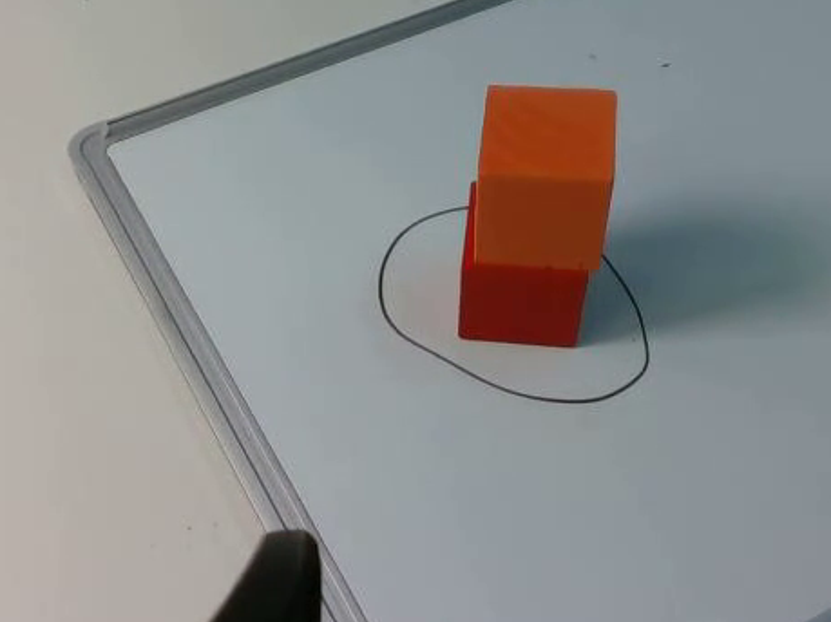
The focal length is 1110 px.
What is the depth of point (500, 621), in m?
0.397
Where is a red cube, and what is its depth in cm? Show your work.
Pixel: (509, 304)
Endpoints: (462, 260), (588, 274)
Span in the image = sqrt((588 - 462)**2 + (274 - 260)**2) = 127 px
Real span ~ 5.0 cm
Distance from the camera = focal length * real span / span in the image = 1110 * 5.0 / 127 = 43.7 cm
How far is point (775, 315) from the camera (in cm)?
48.1
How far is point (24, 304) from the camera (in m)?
0.509
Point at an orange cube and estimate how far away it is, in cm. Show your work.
Pixel: (551, 138)
Endpoints: (538, 266), (553, 89)
Span in the image = sqrt((553 - 538)**2 + (266 - 89)**2) = 178 px
Real span ~ 6.8 cm
Distance from the camera = focal length * real span / span in the image = 1110 * 6.8 / 178 = 42.4 cm
